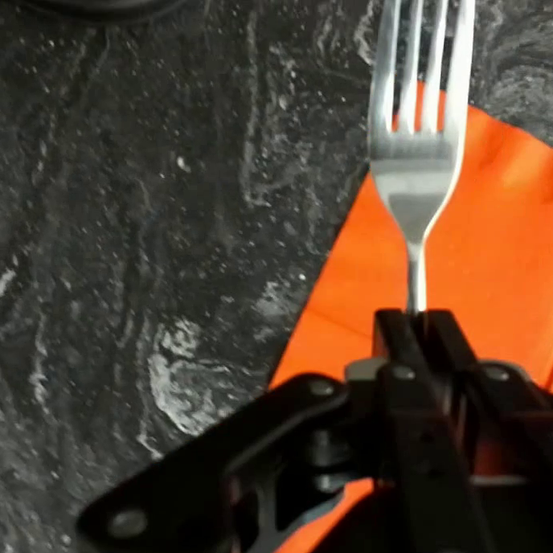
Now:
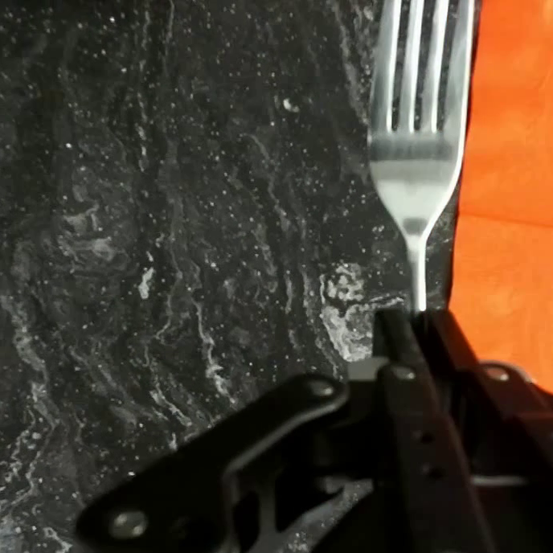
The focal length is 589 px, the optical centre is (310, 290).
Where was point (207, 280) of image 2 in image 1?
[58, 296]
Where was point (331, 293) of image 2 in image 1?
[165, 343]
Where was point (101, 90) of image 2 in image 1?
[21, 102]
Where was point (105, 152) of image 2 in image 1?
[7, 157]
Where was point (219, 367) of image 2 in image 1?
[43, 377]
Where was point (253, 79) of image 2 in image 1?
[158, 131]
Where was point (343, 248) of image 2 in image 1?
[189, 307]
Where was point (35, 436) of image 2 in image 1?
out of view
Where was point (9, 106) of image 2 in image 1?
out of view
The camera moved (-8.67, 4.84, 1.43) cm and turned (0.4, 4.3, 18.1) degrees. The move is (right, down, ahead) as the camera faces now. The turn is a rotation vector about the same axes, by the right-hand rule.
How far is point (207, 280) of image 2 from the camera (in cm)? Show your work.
Match in image 1: (58, 296)
Lens distortion: small
With the camera's turn undone = (58, 296) rotated by (-0.4, -4.3, -18.1) degrees = (20, 388)
Disparity in x = 20 - 207 = -187 px
Pixels from centre = 20 - 310 = -290 px
Depth = (focal length * move right - pixels from centre * move ahead) / disparity = (589 * (-8.67) - (-290) * 1.43) / (-187) = (-5106.63 - (-414.7)) / (-187) = -4691.93 / (-187) = 25.1 cm
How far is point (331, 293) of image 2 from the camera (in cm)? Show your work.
Match in image 1: (165, 343)
Lens distortion: small
With the camera's turn undone = (165, 343) rotated by (-0.4, -4.3, -18.1) degrees = (143, 399)
Disparity in x = 143 - 331 = -188 px
Pixels from centre = 143 - 310 = -167 px
Depth = (focal length * move right - pixels from centre * move ahead) / disparity = (589 * (-8.67) - (-167) * 1.43) / (-188) = (-5106.63 - (-238.81)) / (-188) = -4867.82 / (-188) = 25.9 cm
